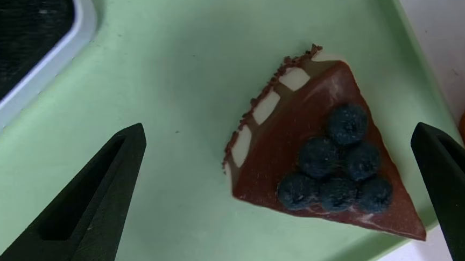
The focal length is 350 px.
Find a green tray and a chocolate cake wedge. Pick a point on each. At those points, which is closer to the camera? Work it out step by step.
Green tray: at (207, 14), depth ≈ 15.9 cm
Chocolate cake wedge: at (310, 167), depth ≈ 13.1 cm
Compare the depths: 13.1 < 15.9
Closer to the camera: chocolate cake wedge
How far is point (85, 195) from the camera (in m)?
0.087
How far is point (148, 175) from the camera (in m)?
0.177
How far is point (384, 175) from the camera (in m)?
0.139
